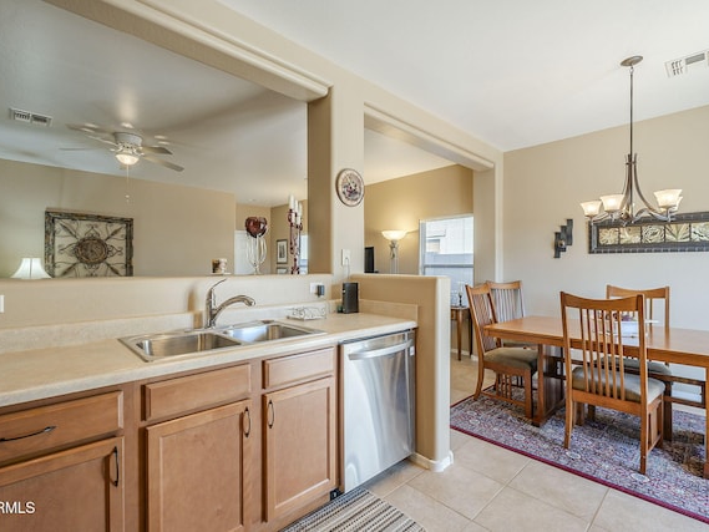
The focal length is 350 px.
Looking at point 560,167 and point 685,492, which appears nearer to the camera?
point 685,492

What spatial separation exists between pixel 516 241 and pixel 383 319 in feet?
9.92

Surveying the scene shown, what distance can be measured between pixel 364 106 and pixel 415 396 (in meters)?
2.22

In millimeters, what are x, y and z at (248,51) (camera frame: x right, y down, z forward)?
(-644, -1297, 2118)

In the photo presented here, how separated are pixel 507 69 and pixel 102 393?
10.5 feet

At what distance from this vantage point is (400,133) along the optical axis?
3312 mm

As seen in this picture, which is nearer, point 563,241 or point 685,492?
point 685,492

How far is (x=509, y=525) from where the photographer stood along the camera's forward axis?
174cm

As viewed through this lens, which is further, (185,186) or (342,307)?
(185,186)

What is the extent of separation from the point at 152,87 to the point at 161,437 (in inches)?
109

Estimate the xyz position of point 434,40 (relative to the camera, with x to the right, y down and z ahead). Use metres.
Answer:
(0.53, -1.50, 2.37)

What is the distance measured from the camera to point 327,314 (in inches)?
97.0

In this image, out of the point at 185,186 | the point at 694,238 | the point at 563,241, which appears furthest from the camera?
the point at 185,186

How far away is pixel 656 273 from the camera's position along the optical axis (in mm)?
3607

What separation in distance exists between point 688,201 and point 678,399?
202 cm

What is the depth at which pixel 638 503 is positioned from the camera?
6.22 feet

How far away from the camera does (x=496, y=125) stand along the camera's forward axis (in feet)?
12.5

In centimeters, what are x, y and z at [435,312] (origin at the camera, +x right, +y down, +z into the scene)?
(49, 28, 215)

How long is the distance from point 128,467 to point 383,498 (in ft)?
4.29

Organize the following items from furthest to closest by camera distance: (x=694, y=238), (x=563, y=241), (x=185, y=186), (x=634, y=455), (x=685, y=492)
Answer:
(x=185, y=186), (x=563, y=241), (x=694, y=238), (x=634, y=455), (x=685, y=492)

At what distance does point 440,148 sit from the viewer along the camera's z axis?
12.3ft

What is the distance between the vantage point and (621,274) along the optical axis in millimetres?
3790

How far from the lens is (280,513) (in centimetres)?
161
